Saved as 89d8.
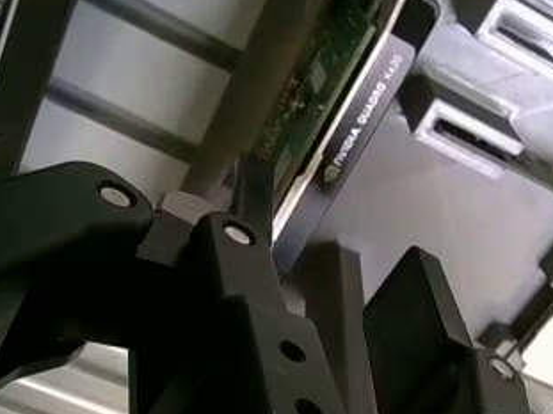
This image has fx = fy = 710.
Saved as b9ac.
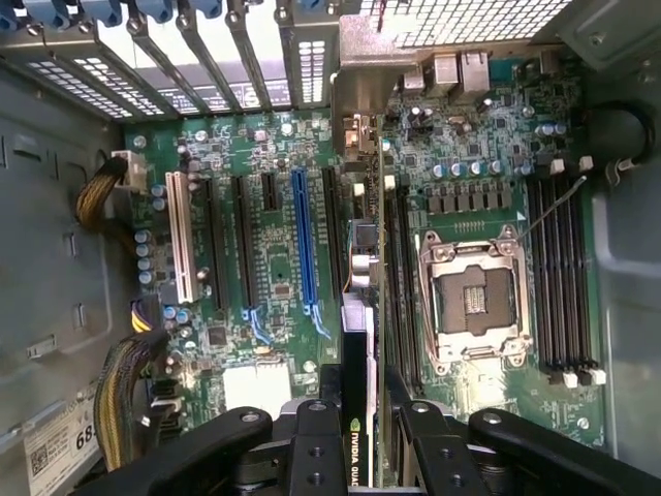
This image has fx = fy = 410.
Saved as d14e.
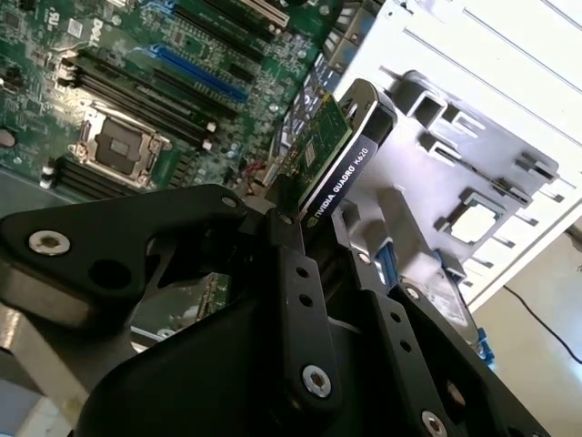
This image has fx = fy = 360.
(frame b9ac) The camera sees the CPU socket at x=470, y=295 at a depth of 286 mm.
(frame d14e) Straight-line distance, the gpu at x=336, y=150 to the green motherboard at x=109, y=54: 321 mm.
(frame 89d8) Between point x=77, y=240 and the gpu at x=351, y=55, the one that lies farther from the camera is the gpu at x=351, y=55.
